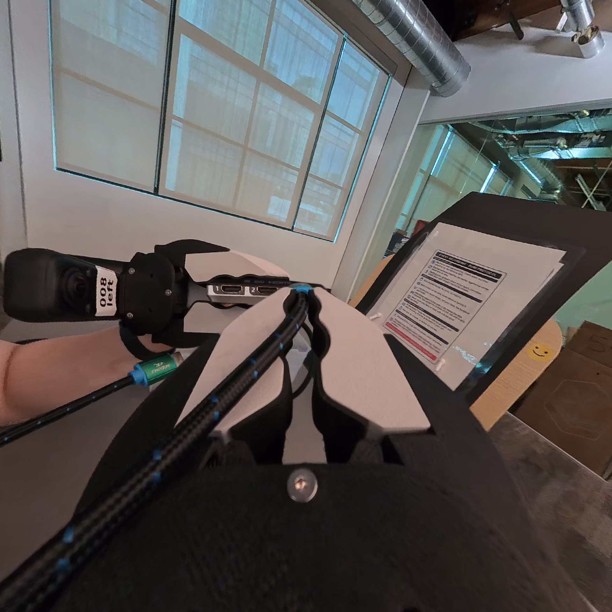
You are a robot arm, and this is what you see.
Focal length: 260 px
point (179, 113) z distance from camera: 2326 millimetres
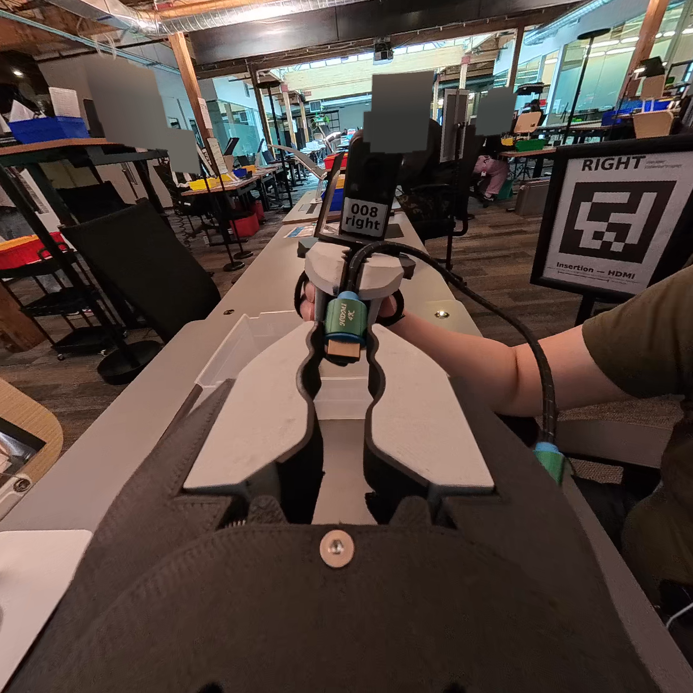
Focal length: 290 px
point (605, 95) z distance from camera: 4789 millimetres
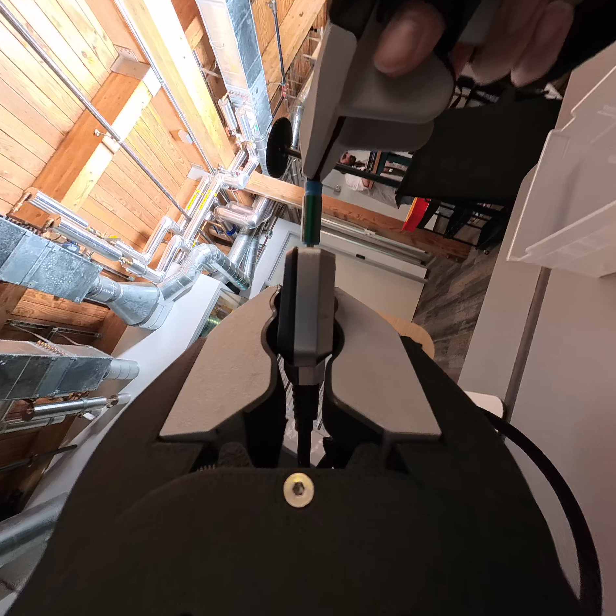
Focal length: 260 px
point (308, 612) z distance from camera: 37 millimetres
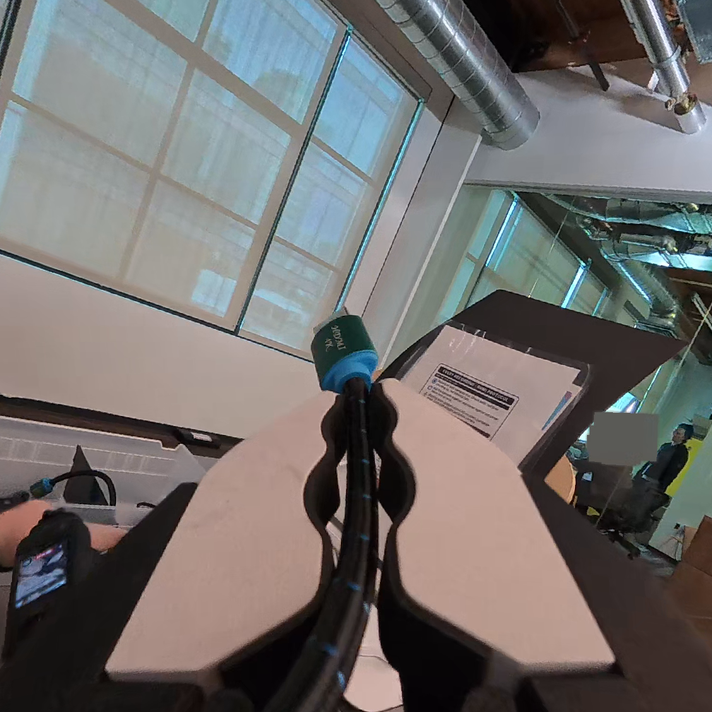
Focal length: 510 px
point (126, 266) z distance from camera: 3039 millimetres
